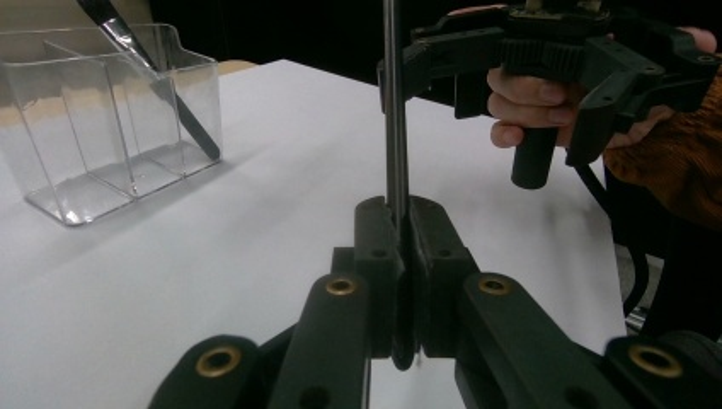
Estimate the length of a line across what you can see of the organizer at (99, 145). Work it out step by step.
True size ≈ 12.0 cm
Edges: (105, 37), (114, 208)
Size in the image = sqrt((114 - 105)^2 + (208 - 37)^2) = 171 px
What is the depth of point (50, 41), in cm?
22.8
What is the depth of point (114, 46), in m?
0.256
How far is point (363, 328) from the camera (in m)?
0.061
